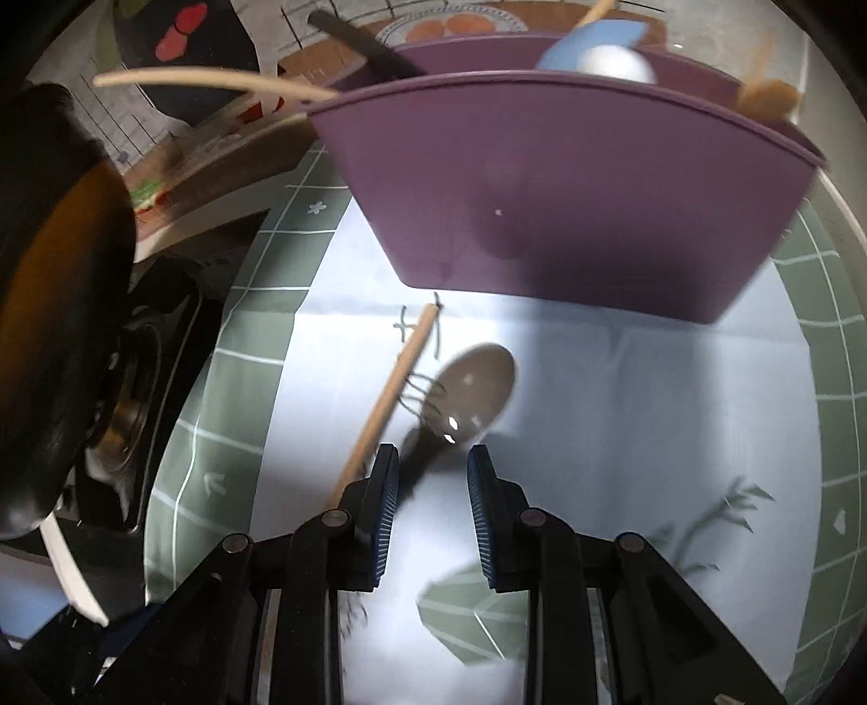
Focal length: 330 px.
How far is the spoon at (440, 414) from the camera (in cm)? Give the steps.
True size ≈ 2.6 cm
Edges: (424, 398), (467, 441)
Size in pixels = √((467 - 424)² + (441 - 398)²) = 61 px
Distance = focal length × true size / size in pixels = 330 × 2.6 / 61 = 14.1 cm
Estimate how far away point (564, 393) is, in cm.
13.0
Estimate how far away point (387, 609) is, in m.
0.110
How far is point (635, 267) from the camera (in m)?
0.110
